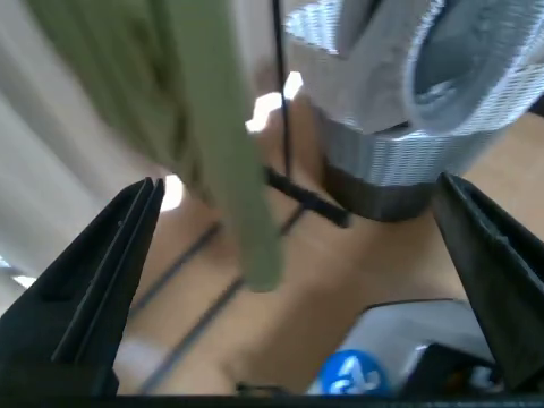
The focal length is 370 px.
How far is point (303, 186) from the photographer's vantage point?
811 millimetres

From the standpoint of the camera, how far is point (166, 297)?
2.449 ft

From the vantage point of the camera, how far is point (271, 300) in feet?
2.387

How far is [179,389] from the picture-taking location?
657mm

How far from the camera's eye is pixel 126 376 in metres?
0.668

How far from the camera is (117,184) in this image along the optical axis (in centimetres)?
86.1

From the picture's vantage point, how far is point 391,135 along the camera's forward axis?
51.7 cm
